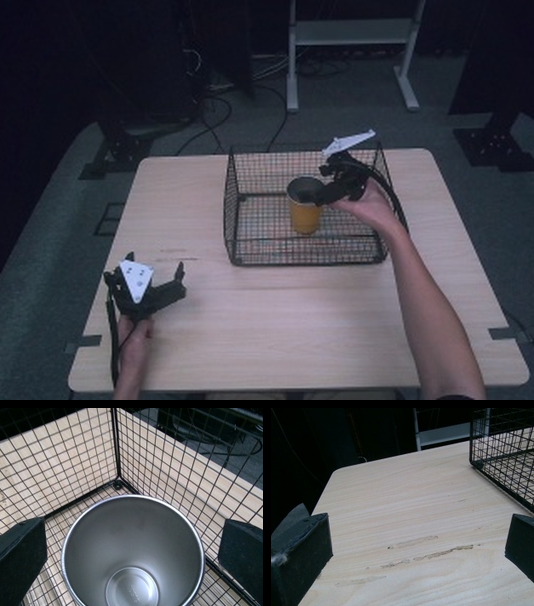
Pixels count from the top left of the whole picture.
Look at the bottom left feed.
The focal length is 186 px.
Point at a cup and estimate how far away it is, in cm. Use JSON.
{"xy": [129, 549], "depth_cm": 19.2}
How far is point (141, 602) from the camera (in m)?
0.20
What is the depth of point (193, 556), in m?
0.12
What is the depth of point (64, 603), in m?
0.21
